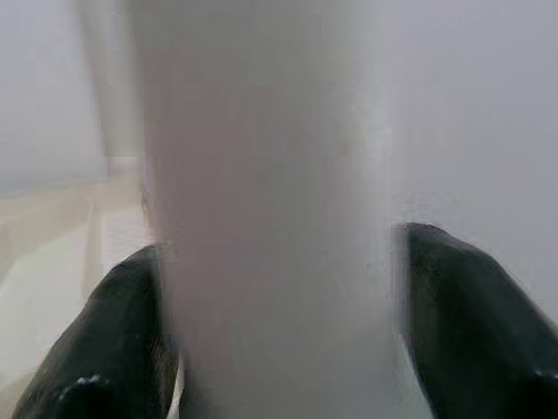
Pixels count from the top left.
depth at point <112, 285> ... 2.6 inches
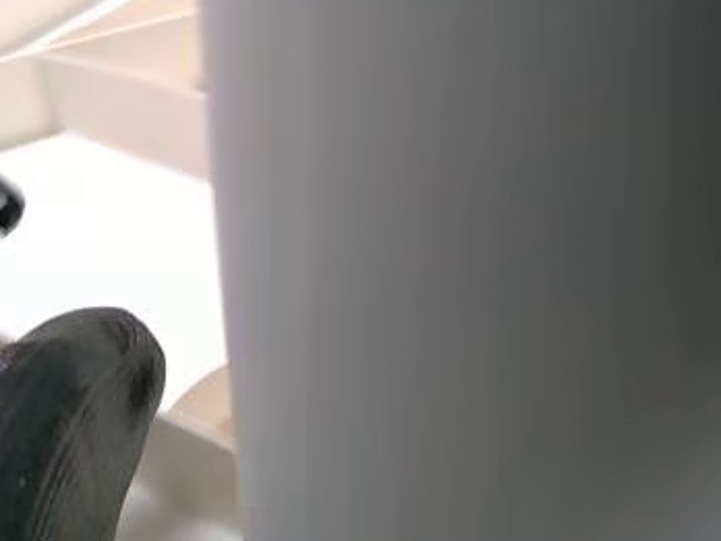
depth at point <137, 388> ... 3.3 inches
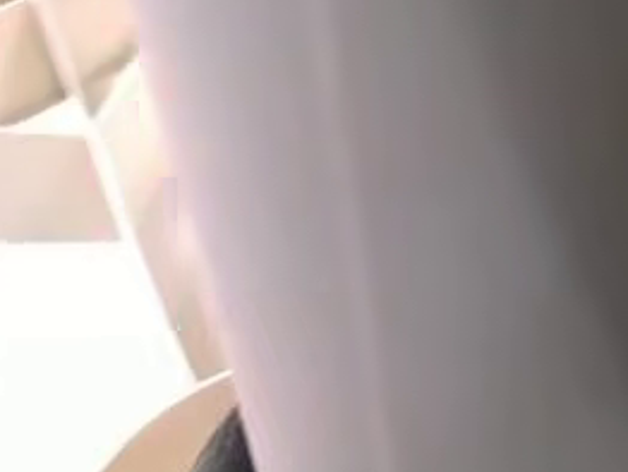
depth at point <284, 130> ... 1.9 inches
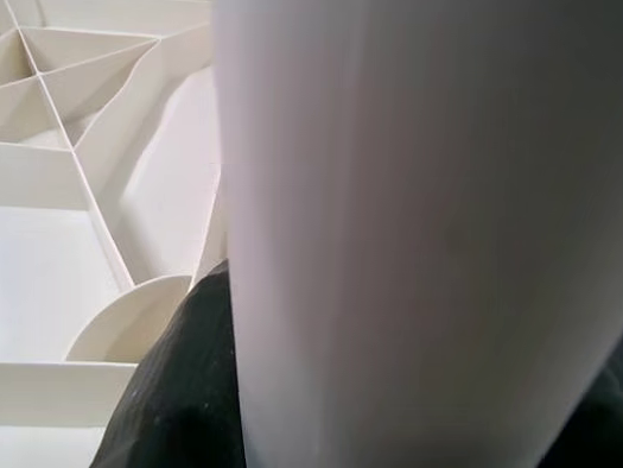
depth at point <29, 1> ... 12.8 inches
